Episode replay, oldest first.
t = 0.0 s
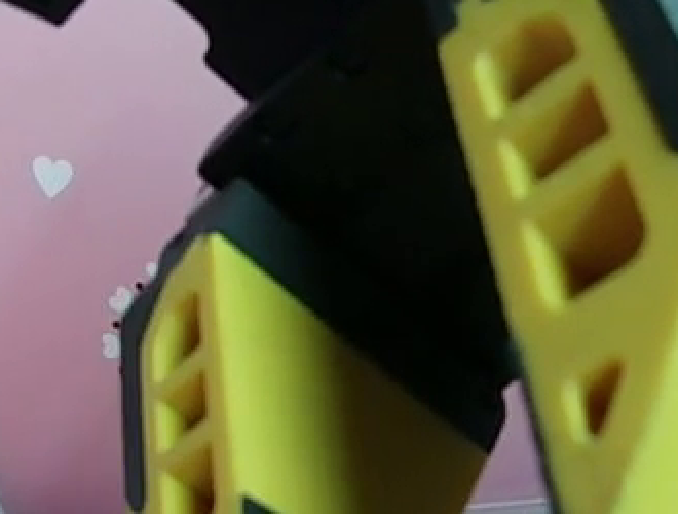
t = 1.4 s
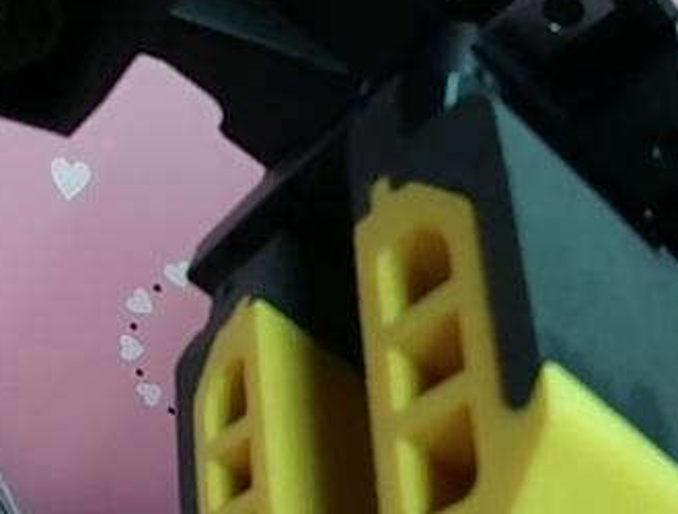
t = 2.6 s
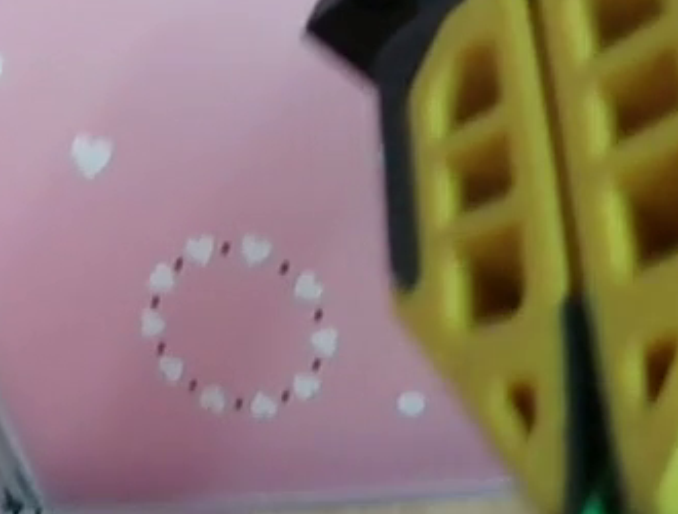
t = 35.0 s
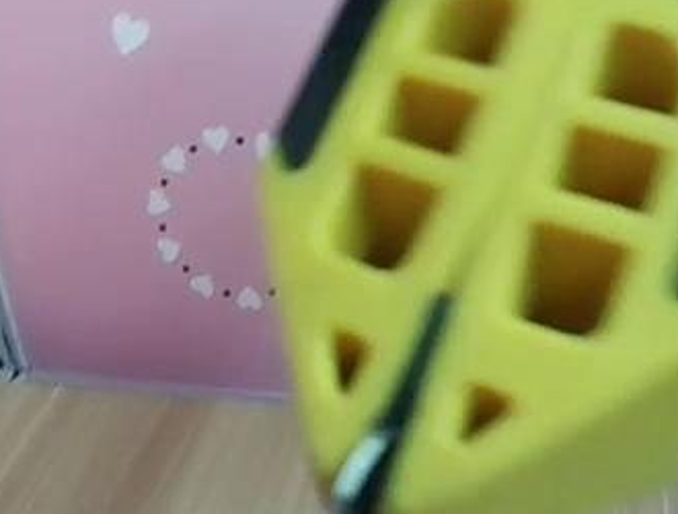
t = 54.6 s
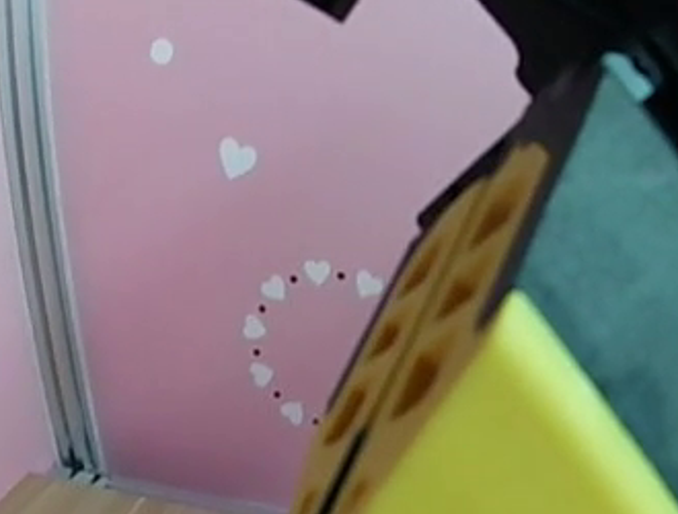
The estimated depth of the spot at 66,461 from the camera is 89 centimeters.
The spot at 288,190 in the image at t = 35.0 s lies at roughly 9 centimeters from the camera.
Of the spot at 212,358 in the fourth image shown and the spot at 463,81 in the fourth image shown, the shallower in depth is the spot at 463,81 in the fourth image shown.
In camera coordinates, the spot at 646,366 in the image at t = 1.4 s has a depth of 9 centimeters.
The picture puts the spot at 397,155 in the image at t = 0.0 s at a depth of 13 centimeters.
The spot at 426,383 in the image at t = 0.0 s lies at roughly 14 centimeters from the camera.
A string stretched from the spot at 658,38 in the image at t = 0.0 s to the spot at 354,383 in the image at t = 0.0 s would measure 7 centimeters.
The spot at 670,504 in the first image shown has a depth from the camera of 6 centimeters.
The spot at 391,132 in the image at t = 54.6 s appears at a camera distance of 69 centimeters.
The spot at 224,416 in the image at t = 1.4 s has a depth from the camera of 13 centimeters.
